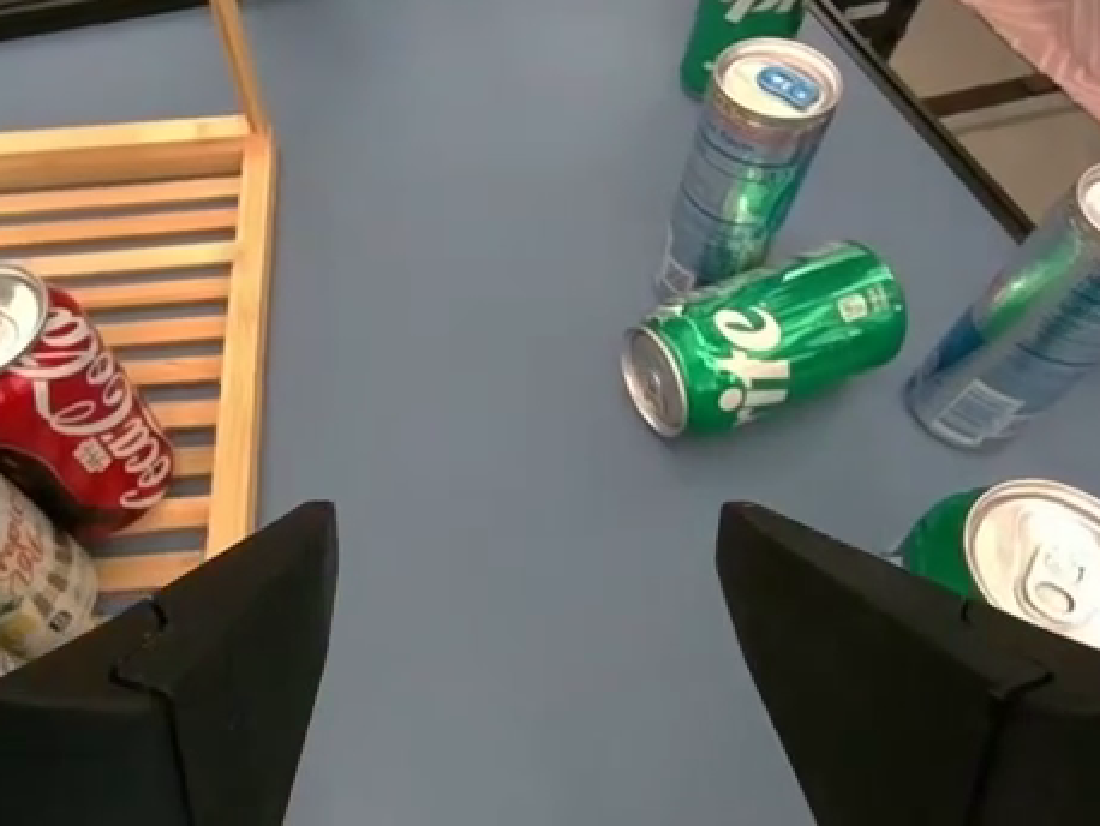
- width (the green can located at column 750, row 344): 2.4 in.
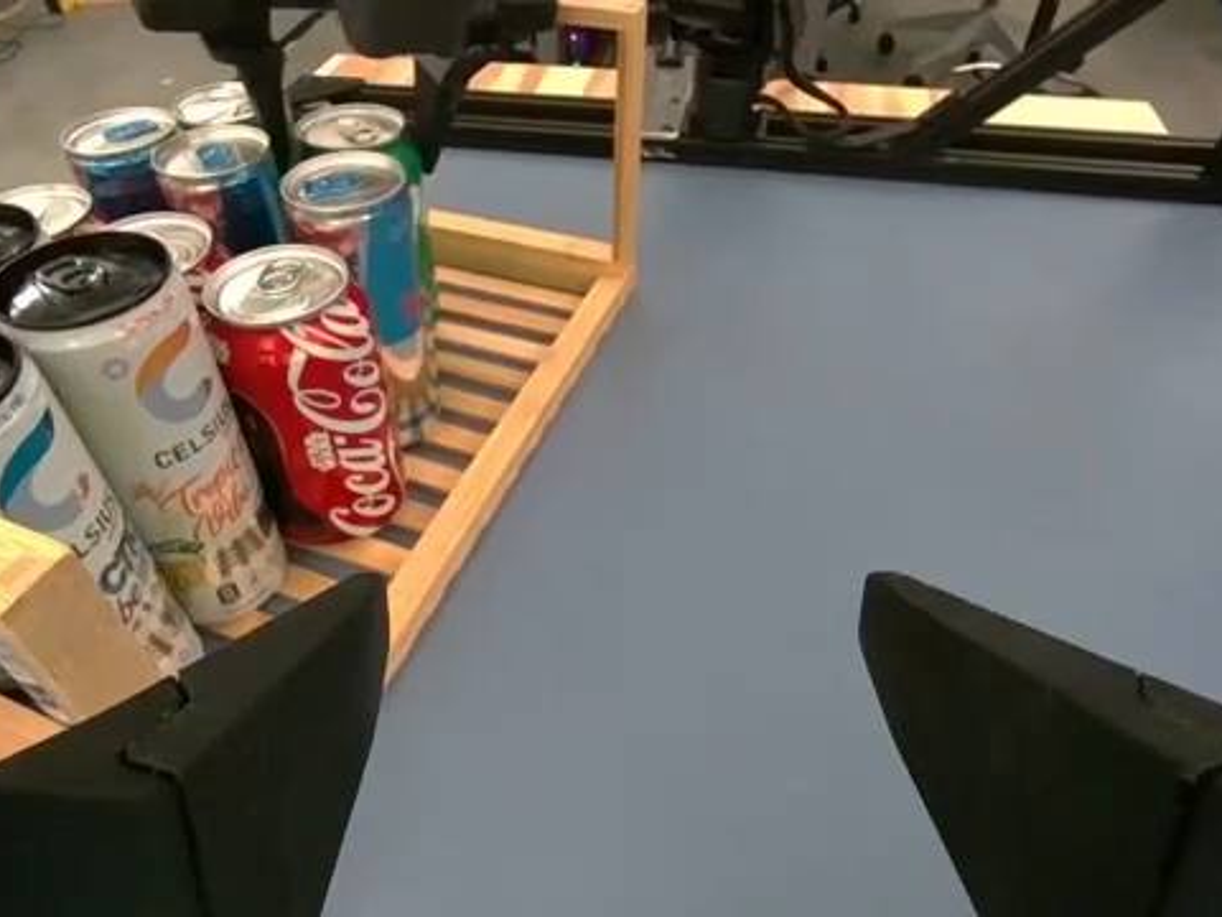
- width (the Coke can located at column 291, row 327): 2.2 in.
